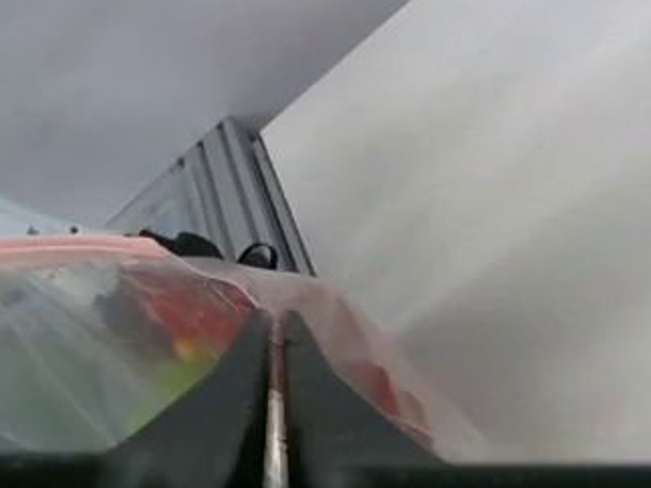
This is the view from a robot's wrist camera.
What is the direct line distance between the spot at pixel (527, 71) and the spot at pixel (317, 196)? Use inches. 8.2 in
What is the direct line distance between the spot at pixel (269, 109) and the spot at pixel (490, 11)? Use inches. 10.0 in
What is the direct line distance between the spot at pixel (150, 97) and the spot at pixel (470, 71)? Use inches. 12.7 in
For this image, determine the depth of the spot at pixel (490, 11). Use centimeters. 67.6 cm
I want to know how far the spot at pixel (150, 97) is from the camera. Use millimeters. 784 mm
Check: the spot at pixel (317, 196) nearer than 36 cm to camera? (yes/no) No
